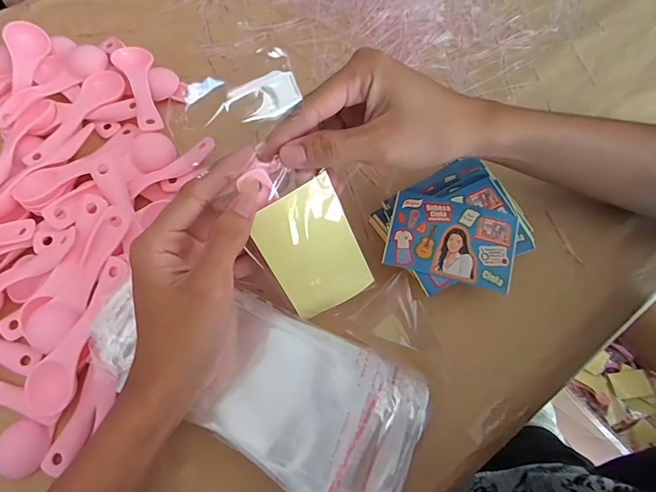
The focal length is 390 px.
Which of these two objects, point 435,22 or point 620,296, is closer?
point 620,296

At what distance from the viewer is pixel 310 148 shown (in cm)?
22.8

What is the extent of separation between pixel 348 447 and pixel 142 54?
1.234 feet

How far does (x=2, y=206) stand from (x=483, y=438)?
39.6cm

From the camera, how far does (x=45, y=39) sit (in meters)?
0.370

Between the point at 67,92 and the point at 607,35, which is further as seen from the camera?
the point at 607,35

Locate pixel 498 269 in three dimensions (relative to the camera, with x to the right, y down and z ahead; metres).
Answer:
(0.122, 0.017, 0.288)

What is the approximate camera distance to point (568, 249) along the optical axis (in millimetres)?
325

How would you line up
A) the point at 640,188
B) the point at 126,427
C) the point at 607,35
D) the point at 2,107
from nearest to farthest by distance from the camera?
1. the point at 126,427
2. the point at 640,188
3. the point at 2,107
4. the point at 607,35

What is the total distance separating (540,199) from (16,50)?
19.29 inches

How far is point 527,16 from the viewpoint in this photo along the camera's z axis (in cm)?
40.9

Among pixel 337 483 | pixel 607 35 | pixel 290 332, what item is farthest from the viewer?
pixel 607 35

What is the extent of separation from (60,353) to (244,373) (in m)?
0.127

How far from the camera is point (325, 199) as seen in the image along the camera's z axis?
9.77 inches

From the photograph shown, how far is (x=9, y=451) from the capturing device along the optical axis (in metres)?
0.254

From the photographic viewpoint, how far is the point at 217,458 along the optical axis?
268 millimetres

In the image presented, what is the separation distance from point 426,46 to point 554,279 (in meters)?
0.239

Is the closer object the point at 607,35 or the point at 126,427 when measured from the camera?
the point at 126,427

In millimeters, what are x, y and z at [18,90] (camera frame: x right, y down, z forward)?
(-284, -142, 352)

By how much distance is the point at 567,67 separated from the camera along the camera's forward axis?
1.268 ft

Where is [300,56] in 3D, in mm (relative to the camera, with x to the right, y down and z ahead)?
(-27, -184, 383)

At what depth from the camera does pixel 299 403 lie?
0.821ft

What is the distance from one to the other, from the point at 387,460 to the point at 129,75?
370 mm
